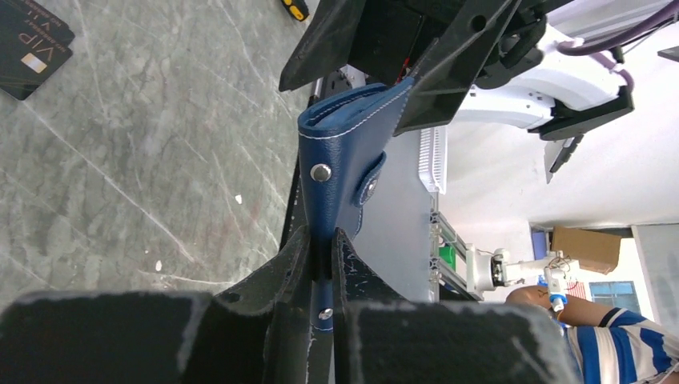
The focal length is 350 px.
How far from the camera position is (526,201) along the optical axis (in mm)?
1924

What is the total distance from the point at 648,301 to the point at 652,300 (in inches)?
0.81

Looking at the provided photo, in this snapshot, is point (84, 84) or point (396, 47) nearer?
point (396, 47)

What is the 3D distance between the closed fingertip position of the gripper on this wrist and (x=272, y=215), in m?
0.26

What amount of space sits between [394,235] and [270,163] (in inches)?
13.97

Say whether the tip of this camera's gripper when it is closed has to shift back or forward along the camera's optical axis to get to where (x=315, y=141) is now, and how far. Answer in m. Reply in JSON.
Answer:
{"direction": "back", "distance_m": 0.040}

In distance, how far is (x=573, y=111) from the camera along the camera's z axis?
45.3cm

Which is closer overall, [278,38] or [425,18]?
[425,18]

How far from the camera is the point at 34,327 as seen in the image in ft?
0.11

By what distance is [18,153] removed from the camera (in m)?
0.22

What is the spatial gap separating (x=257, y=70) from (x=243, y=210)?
0.17 metres

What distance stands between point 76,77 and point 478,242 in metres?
2.54

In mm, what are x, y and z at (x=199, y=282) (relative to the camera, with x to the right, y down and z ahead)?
(-125, 79, 311)

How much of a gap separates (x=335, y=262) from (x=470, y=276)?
104.7cm

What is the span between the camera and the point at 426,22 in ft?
0.70

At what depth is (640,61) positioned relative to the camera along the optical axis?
3.023 ft

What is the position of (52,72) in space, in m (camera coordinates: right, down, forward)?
(-0.196, -0.084, 0.235)

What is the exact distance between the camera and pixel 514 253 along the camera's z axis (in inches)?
91.39

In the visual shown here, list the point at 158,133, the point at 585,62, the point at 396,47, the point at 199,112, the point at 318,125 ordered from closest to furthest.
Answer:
the point at 318,125, the point at 396,47, the point at 158,133, the point at 199,112, the point at 585,62

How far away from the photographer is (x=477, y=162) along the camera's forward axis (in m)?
1.53

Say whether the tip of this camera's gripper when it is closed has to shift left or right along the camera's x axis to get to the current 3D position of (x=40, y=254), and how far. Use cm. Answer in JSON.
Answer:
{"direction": "left", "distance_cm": 18.4}

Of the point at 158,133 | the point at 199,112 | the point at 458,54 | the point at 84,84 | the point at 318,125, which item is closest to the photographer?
the point at 318,125

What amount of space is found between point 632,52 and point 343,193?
114.8 cm

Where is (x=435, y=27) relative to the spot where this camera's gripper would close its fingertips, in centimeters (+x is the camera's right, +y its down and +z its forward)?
(6.6, -12.1, 6.5)

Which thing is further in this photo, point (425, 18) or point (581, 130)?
point (581, 130)

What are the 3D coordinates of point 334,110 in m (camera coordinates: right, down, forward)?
(-0.002, -0.030, 0.124)

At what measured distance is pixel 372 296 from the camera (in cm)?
7.8
